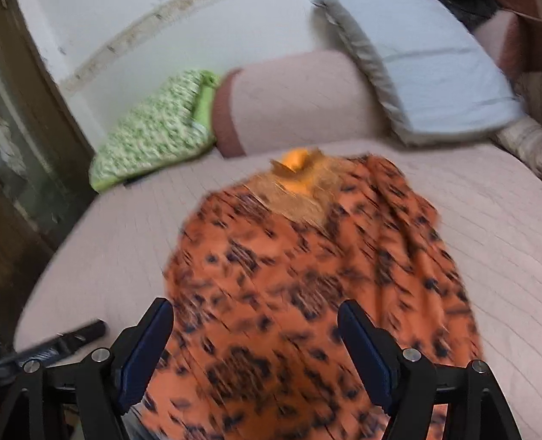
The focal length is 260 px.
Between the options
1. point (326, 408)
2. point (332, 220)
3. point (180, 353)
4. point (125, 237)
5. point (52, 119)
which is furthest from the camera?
point (52, 119)

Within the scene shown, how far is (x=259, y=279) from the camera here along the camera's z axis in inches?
15.14

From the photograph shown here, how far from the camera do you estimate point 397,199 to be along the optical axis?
14.65 inches

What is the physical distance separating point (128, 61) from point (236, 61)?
53.6 cm

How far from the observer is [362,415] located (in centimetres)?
20.1

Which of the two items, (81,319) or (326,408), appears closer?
(326,408)

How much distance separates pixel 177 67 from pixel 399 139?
0.924 m

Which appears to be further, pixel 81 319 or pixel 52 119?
pixel 52 119

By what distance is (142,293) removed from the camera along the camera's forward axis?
17.54 inches

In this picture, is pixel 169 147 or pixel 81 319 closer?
pixel 81 319

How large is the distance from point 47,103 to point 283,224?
138.1cm

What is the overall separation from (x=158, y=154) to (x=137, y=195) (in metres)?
0.153

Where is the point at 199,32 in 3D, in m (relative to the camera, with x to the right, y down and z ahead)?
(-0.266, -0.754, 0.832)

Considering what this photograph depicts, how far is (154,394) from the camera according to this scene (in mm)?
278

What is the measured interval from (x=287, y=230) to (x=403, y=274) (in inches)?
8.56

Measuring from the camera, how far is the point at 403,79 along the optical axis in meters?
0.483

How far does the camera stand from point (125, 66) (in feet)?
3.139

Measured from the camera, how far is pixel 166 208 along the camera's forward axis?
67.0cm

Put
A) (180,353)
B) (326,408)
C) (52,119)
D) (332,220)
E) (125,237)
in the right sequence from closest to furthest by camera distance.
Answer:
(326,408)
(180,353)
(332,220)
(125,237)
(52,119)

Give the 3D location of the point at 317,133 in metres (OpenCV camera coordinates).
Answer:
(0.133, -0.241, 0.705)

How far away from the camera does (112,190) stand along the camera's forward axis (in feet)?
3.001

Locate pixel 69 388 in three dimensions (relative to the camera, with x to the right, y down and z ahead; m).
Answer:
(-0.062, 0.052, 0.051)

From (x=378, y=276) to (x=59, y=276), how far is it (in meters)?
0.831
